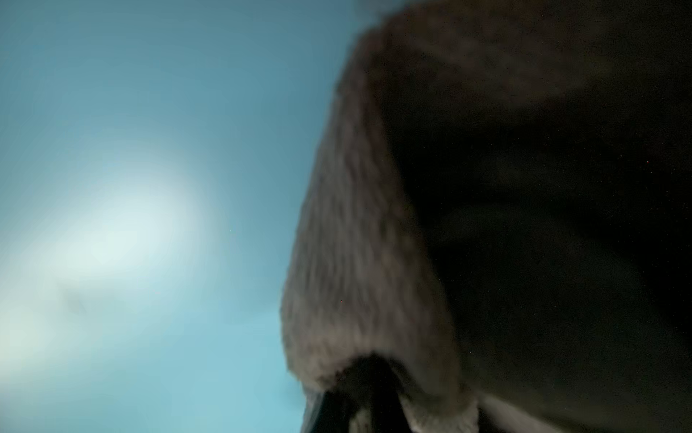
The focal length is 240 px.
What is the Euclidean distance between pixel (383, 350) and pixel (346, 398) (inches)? approx. 0.6in
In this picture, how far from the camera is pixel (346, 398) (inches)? approx. 2.8in
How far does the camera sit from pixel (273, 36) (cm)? approx. 6.5cm
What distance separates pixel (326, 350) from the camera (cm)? approx. 7.5cm
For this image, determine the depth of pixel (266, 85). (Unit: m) approx. 0.072m
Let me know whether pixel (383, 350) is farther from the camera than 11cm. nope
